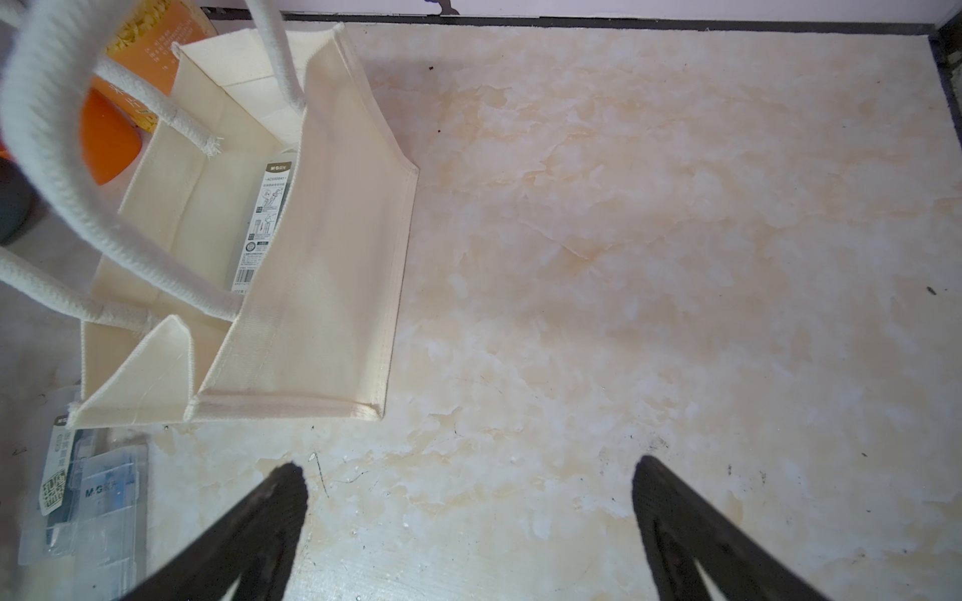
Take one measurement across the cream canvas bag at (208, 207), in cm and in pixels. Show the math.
Physical size ≈ 22.8 cm
Endpoints: (208, 39), (208, 419)
Size in pixels = 419 − 39 = 380 px
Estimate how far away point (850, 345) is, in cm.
27.9
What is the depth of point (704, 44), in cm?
38.1
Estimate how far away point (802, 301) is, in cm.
29.2
